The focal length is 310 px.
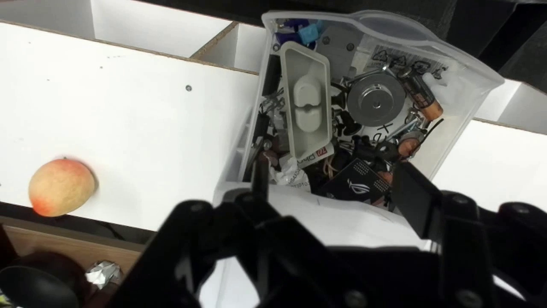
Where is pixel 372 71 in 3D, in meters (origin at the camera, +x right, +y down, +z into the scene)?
(0.075, -0.065, 0.240)

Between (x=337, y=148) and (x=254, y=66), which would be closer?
(x=337, y=148)

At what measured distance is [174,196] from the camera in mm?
479

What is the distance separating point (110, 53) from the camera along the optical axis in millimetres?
372

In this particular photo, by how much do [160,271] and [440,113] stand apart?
0.775 feet

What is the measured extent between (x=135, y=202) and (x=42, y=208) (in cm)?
11.7

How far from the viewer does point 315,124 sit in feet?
0.799

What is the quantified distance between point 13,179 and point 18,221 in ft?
0.883

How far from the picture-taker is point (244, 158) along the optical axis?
257mm

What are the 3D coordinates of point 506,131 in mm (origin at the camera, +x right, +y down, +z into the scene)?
(282, -30, 382)

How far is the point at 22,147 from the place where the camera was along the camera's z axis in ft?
1.493

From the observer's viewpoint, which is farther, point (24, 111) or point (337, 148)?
point (24, 111)

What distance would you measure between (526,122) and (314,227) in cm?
59.2

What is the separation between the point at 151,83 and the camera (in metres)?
0.386

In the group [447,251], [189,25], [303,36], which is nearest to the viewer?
[447,251]

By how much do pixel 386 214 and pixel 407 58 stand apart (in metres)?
0.123

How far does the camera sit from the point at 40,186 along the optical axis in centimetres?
40.6

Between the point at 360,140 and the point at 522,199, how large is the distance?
1.031 feet

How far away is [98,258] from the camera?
0.702 meters

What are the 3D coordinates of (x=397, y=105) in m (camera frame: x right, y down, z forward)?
(0.097, -0.040, 0.247)

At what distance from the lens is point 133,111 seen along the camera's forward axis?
0.408 m

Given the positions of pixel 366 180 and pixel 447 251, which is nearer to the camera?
pixel 447 251

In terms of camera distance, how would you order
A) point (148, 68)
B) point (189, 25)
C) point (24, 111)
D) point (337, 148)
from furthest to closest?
point (189, 25) → point (24, 111) → point (148, 68) → point (337, 148)
